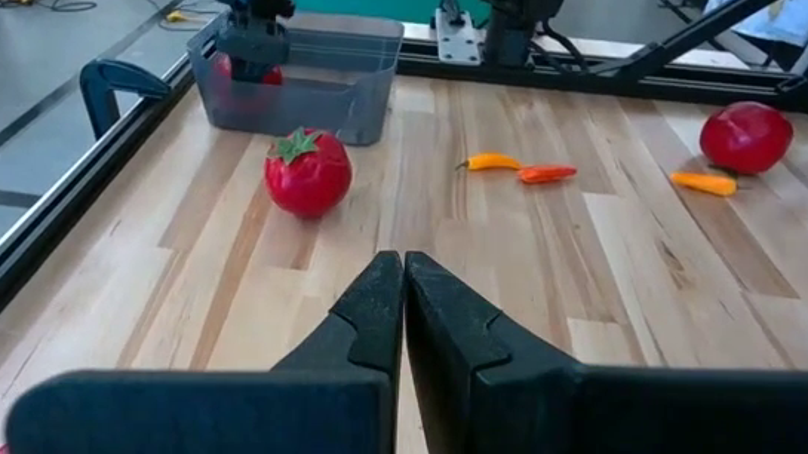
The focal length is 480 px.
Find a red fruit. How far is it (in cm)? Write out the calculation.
Location: (746, 131)
Opposite edges: (730, 168), (761, 105)
Size in the image = √((761 - 730)² + (168 - 105)²) = 70 px
True size ≈ 6.4 cm
Distance = focal length × true size / size in the image = 480 × 6.4 / 70 = 43.9 cm
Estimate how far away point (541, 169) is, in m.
0.43
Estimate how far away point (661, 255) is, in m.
0.37
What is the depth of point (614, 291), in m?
0.34
